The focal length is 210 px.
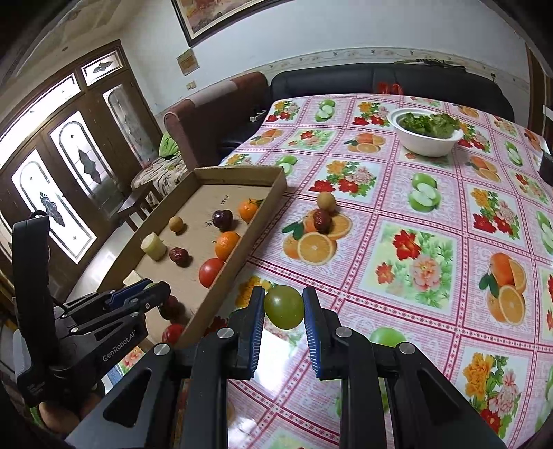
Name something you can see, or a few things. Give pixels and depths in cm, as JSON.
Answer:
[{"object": "tan fruit", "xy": [326, 201], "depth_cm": 25.9}, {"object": "flowered tablecloth", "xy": [415, 221], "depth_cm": 22.3}, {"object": "tray", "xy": [242, 171], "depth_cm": 34.6}, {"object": "red date", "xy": [322, 220], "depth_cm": 24.6}]

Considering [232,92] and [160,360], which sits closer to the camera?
[160,360]

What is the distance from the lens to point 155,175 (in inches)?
73.10

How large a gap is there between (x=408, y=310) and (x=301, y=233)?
0.500 ft

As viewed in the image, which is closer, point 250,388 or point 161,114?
point 250,388

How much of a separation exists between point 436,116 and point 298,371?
42.3 cm

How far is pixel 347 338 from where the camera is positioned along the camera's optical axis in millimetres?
70

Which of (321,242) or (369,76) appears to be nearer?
(321,242)

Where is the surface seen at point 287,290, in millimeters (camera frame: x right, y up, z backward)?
(3, -29, -114)

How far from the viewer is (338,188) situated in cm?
30.0

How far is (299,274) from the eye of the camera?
0.222 meters

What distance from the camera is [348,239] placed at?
23.5 cm

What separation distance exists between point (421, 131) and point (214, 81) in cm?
234.8

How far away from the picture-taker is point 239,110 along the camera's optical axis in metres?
1.410

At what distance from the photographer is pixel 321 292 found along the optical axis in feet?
0.662

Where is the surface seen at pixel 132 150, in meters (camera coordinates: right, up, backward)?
(-2.188, 1.281, -2.346)

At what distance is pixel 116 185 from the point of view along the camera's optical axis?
226.9 cm

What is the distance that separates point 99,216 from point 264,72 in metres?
2.716
